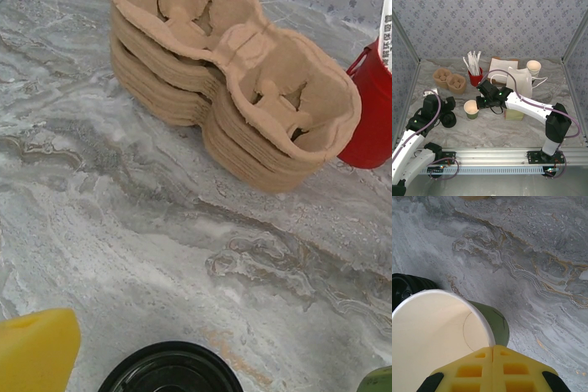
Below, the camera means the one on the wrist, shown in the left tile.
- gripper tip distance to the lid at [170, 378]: 148mm
